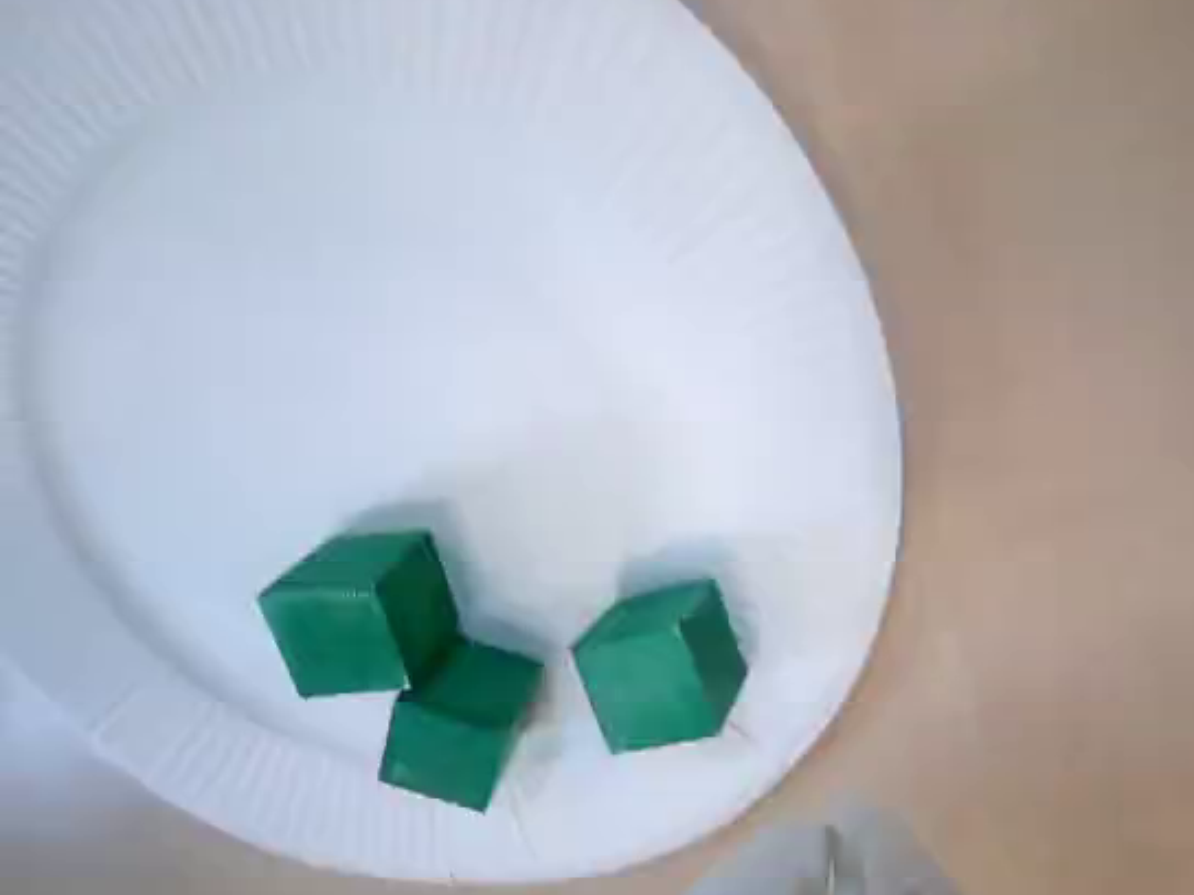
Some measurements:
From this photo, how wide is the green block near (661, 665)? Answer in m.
0.030 m
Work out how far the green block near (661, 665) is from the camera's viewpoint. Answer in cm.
13.5 cm
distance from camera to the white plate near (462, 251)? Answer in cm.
13.5 cm
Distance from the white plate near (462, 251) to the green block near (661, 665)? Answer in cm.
8.2 cm
